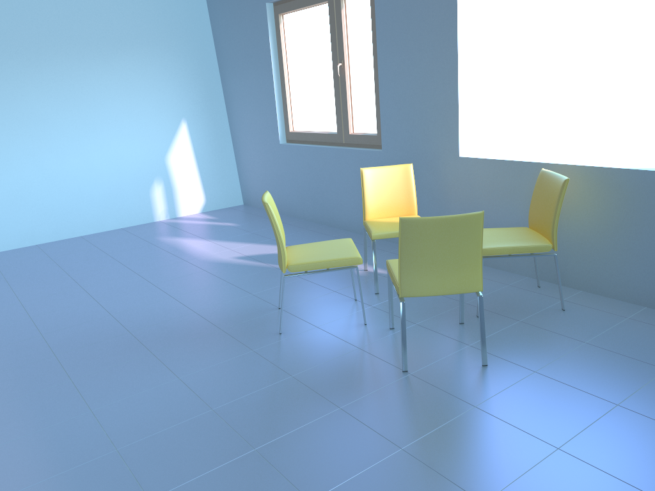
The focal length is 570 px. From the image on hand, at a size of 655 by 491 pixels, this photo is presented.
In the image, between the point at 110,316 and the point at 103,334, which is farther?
the point at 110,316

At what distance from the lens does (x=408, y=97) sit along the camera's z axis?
156 inches

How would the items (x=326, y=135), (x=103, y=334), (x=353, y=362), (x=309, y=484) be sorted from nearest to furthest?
(x=309, y=484) → (x=353, y=362) → (x=103, y=334) → (x=326, y=135)

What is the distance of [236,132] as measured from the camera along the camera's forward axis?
6142mm

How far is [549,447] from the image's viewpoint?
1.92m

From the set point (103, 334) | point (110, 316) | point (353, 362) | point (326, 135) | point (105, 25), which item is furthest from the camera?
point (105, 25)

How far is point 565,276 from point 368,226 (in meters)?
1.18

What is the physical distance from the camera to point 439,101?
3754 mm

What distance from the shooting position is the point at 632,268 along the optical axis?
2.95 meters

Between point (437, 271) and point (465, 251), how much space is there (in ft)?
0.47

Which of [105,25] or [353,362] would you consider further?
[105,25]

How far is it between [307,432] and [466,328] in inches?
44.0

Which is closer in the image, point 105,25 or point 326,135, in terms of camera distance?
point 326,135

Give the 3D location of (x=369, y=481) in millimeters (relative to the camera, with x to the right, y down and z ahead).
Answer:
(135, 763, 1832)

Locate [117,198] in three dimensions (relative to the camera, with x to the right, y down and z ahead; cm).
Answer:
(-208, -47, 562)

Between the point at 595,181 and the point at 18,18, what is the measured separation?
16.1 feet

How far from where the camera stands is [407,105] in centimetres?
400

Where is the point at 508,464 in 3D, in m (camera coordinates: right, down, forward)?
(0.59, 0.72, 1.86)

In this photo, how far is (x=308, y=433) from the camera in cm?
211

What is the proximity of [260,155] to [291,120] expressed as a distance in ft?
2.09

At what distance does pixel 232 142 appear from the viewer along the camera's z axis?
20.6 ft

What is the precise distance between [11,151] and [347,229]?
3.06m

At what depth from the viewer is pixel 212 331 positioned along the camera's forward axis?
121 inches
